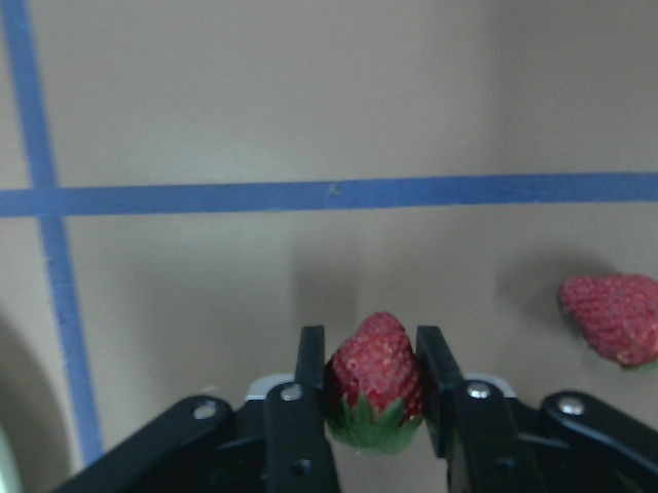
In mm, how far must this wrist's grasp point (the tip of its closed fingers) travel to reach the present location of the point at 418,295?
29

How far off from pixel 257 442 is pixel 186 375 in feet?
0.341

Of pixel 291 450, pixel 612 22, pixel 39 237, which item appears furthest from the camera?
pixel 39 237

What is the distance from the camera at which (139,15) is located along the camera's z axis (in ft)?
0.494

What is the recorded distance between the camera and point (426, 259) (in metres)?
0.167

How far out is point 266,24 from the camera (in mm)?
150

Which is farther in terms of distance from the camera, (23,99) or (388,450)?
(23,99)

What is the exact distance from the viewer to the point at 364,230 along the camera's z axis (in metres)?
0.165

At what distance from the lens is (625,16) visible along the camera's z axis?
14.7 cm

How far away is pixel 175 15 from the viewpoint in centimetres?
15.0

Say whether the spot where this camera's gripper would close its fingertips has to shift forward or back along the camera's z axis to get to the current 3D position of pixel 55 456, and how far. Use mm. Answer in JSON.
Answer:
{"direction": "forward", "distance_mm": 31}

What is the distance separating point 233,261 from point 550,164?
112mm

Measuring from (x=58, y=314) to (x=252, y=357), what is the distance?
2.87 inches

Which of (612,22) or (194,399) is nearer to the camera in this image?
(194,399)

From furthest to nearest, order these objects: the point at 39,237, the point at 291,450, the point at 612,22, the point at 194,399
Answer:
the point at 39,237
the point at 612,22
the point at 194,399
the point at 291,450

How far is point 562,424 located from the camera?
3.98 inches

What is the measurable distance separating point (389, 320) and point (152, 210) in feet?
0.292

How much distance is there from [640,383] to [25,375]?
0.758ft

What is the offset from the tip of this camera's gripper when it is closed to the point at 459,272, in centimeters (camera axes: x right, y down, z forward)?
(3.1, -2.9, 0.9)

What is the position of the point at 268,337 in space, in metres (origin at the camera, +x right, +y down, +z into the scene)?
(-0.025, 0.034, 0.176)

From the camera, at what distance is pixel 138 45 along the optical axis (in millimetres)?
153

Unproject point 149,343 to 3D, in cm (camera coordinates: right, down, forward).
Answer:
(-6.9, 3.7, 17.8)

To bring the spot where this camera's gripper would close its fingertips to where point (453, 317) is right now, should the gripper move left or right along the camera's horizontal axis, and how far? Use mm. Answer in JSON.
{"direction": "right", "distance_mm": 30}

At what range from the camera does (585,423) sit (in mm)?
98

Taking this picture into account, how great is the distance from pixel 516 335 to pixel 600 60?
9.5 cm

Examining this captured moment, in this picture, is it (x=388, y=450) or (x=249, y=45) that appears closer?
(x=388, y=450)

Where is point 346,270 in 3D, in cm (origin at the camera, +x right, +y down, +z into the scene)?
(0.3, 0.9, 16.9)
